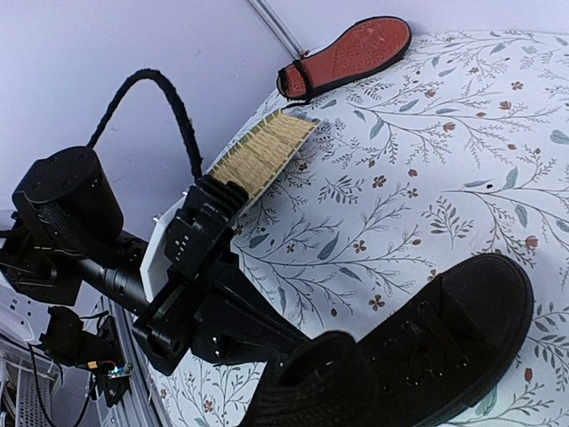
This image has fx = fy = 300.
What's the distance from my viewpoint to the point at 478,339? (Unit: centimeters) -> 14.4
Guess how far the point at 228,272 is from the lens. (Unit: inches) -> 7.6
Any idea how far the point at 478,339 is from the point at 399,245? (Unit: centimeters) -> 12.8
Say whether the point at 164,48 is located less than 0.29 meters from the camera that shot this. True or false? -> false
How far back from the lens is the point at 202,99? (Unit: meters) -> 0.633
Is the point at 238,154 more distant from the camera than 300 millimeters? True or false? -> true
